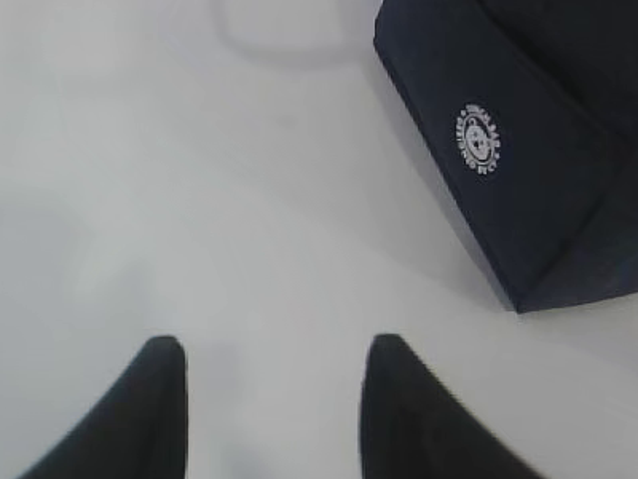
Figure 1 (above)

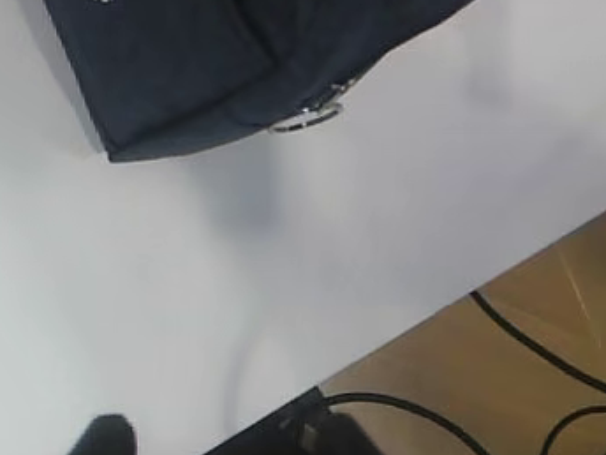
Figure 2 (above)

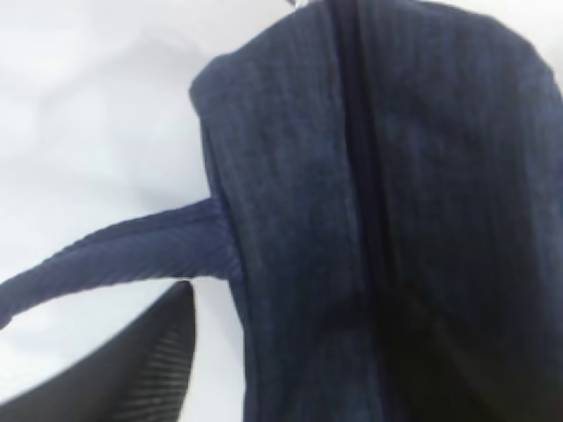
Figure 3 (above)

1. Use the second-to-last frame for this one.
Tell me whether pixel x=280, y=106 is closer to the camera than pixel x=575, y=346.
yes
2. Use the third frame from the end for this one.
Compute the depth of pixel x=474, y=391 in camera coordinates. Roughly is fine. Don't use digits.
forty centimetres
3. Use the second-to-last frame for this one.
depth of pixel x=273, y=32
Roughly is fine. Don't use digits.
twenty-five centimetres
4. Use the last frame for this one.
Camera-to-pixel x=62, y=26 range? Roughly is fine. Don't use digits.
twenty-eight centimetres
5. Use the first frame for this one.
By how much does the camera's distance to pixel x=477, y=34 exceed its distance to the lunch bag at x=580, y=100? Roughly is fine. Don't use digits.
five centimetres
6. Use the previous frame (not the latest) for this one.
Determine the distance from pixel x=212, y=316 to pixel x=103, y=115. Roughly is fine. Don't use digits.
nine centimetres
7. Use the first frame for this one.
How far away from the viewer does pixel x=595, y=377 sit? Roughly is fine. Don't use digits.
forty centimetres
